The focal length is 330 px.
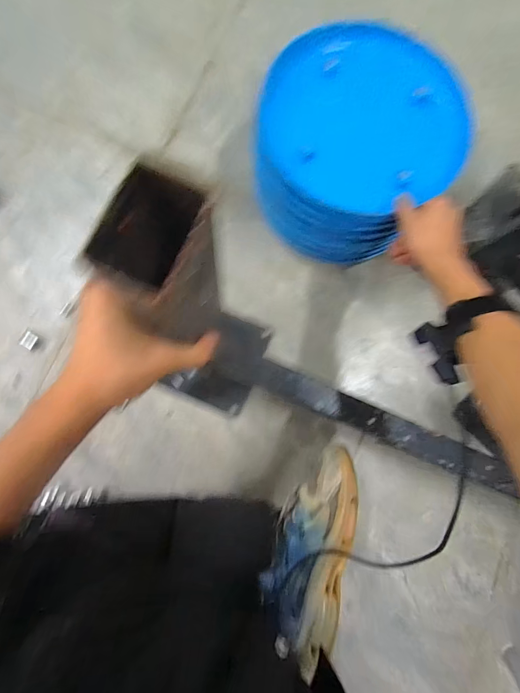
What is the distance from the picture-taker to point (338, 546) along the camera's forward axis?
0.429 metres

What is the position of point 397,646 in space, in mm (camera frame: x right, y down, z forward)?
(216, 471, 508)

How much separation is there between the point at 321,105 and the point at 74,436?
529mm

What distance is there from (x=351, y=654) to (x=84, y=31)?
3.892 ft

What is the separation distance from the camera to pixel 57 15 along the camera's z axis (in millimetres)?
640

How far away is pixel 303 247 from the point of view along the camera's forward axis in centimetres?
54.6

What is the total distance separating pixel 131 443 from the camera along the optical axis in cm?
52.1

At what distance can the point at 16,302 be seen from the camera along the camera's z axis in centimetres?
54.1

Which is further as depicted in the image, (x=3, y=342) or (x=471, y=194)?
(x=471, y=194)

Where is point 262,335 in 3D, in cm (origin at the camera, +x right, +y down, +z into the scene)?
(0.4, -1.8, 55.9)

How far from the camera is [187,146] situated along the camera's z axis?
0.606 metres

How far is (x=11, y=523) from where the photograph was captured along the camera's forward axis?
7.86 inches

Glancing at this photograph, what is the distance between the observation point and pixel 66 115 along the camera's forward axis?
0.600m

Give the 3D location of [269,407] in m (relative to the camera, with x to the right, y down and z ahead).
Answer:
(0.015, 0.102, 0.542)

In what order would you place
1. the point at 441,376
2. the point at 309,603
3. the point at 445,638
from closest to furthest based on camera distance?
the point at 441,376
the point at 309,603
the point at 445,638

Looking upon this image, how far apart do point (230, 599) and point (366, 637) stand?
28.1 cm

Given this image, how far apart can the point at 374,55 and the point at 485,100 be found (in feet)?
1.431

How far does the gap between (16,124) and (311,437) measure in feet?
2.492

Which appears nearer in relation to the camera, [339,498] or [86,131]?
[339,498]

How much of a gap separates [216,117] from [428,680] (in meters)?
1.011

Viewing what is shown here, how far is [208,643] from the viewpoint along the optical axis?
35.4 centimetres

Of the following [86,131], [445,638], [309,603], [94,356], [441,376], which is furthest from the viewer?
[86,131]

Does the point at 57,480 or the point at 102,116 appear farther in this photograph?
the point at 102,116
